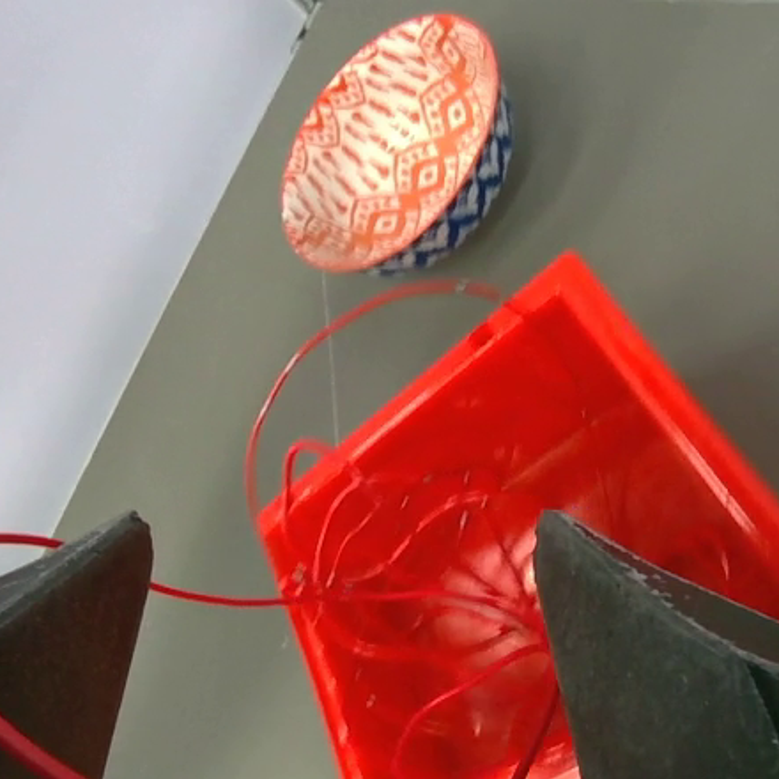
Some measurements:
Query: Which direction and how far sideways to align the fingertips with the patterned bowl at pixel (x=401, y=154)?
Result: Maybe 0.025 meters right.
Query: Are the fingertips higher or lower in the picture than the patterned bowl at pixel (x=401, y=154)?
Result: The fingertips are lower in the picture.
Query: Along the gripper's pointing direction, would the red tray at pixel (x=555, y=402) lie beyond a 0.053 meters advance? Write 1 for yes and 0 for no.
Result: 1
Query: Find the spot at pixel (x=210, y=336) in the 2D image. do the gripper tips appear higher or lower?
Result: The gripper tips are lower in the 2D image.
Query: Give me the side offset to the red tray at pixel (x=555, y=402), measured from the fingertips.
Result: Just about 0.070 meters right.
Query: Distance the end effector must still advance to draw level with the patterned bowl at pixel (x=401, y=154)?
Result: Around 0.245 meters forward.
